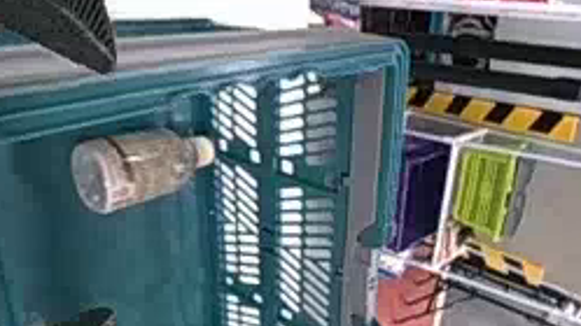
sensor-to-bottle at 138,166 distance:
17.5 inches
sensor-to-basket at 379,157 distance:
16.2 inches
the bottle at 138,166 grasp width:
2.4 inches
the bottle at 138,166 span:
5.4 inches
